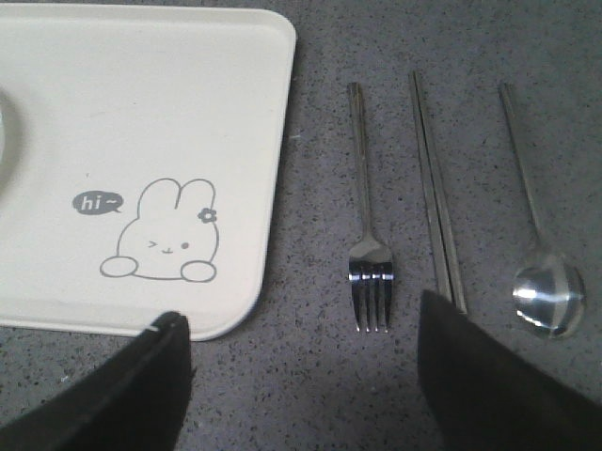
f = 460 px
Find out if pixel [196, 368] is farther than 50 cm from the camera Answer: No
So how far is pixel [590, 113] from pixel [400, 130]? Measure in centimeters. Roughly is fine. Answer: 13 cm
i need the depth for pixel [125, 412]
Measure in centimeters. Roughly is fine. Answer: 8 cm
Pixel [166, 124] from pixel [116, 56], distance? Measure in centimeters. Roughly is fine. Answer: 9 cm
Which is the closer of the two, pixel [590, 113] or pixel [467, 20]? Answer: Pixel [590, 113]
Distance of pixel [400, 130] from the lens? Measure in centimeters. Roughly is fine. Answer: 32 cm
